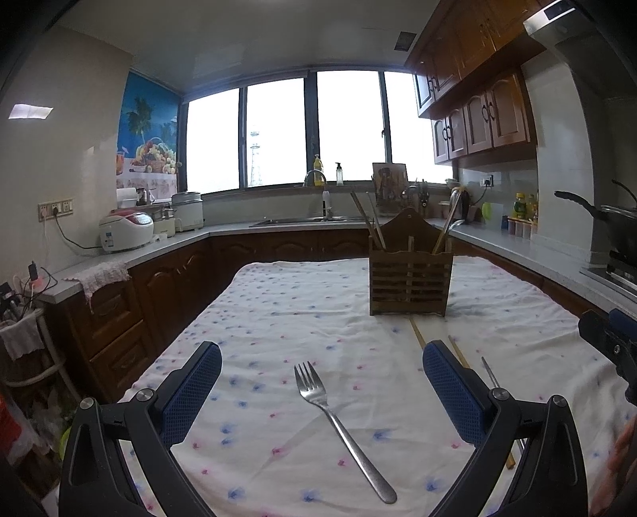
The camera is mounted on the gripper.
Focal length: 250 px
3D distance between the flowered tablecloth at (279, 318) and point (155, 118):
226.2 cm.
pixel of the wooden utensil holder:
(410, 275)
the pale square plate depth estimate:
Pale square plate not visible.
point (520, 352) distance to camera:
26.0 cm.
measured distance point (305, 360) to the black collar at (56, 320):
No black collar in view.
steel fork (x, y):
(342, 428)
